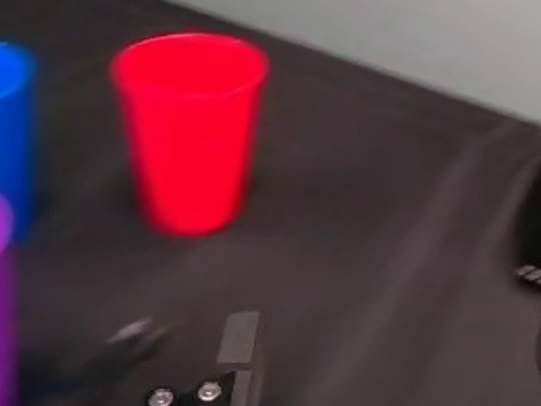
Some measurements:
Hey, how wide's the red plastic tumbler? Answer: 0.056 metres
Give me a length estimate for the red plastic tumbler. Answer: 0.096 metres
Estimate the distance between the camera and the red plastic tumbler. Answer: 0.292 metres
